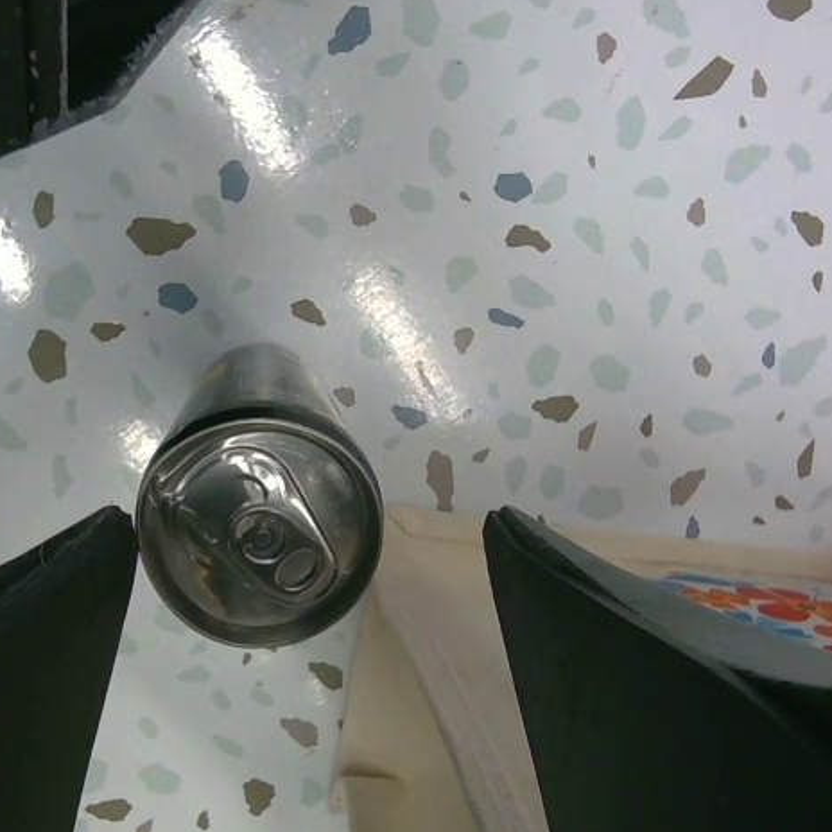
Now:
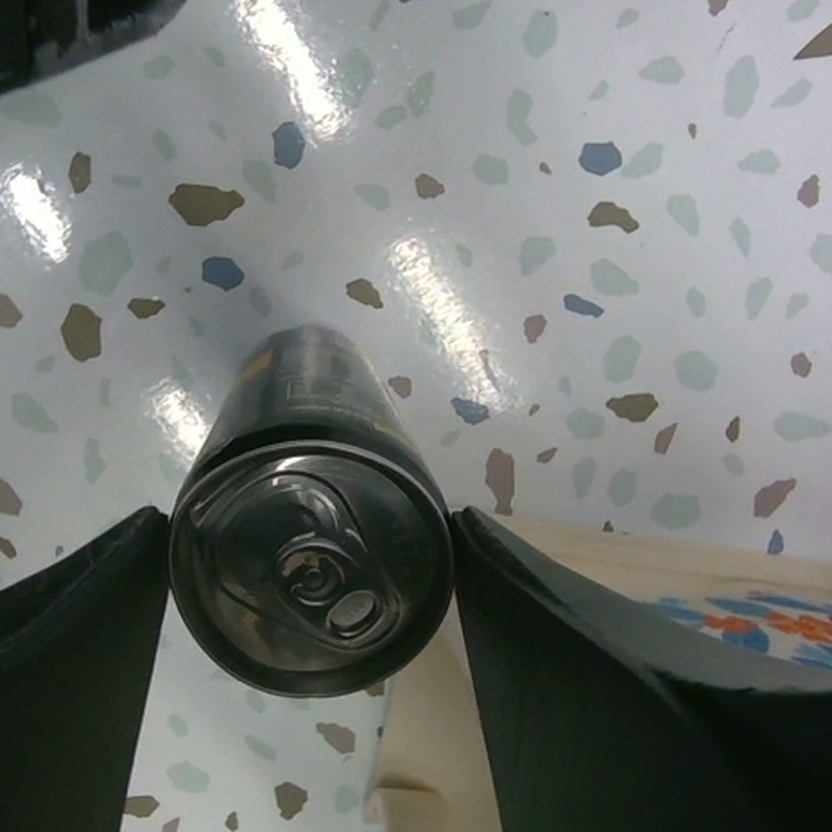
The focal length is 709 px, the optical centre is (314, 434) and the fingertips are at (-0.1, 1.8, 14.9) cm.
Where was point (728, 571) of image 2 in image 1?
[655, 555]
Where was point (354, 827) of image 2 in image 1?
[320, 819]
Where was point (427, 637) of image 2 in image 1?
[361, 592]
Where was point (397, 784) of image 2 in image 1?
[358, 772]
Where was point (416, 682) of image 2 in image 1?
[373, 668]
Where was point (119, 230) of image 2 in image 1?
[80, 260]
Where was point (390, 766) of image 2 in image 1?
[351, 755]
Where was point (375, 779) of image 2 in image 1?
[338, 769]
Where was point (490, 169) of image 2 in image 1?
[416, 198]
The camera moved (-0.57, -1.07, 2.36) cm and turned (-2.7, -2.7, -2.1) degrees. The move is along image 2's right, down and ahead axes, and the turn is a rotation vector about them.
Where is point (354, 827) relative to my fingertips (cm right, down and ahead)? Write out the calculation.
Same point in image 1: (320, 819)
Lens distortion: small
Corrected for the turn = (320, 819) rotated by (2.7, 2.7, 2.1) degrees = (340, 778)
Disparity in y = 778 - 827 = -49 px
Pixels from centre = 778 - 434 = 344 px
Depth = (focal length * move down - pixels from centre * move ahead) / disparity = (709 * (-1.07) - 344 * 2.36) / (-49) = (-758.63 - 811.84) / (-49) = -1570.47 / (-49) = 32.1 cm
Right of the camera: about 1.8 cm
Down from the camera: about 18.1 cm
From the fingertips = (right, down, depth) - fingertips = (1.8, 18.1, 32.1) - (-0.1, 1.8, 14.9) = (1.9, 16.3, 17.2) cm
If I closed now, would that point be between the fingertips? no
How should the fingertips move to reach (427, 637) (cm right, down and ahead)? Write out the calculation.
Same point in image 1: (361, 592)
Lens distortion: small
Corrected for the turn = (361, 592) rotated by (2.7, 2.7, 2.1) degrees = (389, 560)
Disparity in y = 560 - 637 = -77 px
Pixels from centre = 560 - 434 = 126 px
Depth = (focal length * move down - pixels from centre * move ahead) / disparity = (709 * (-1.07) - 126 * 2.36) / (-77) = (-758.63 - 297.36) / (-77) = -1055.99 / (-77) = 13.7 cm
Right of the camera = (x - centre x) * depth / focal length = (427 - 314) * 13.7 / 709 = 2.2 cm
Down from the camera = (y - centre y) * depth / focal length = (637 - 434) * 13.7 / 709 = 3.9 cm
From the fingertips = (right, down, depth) - fingertips = (2.2, 3.9, 13.7) - (-0.1, 1.8, 14.9) = (2.3, 2.1, -1.2) cm
If I closed now, would that point be between the fingertips? maybe
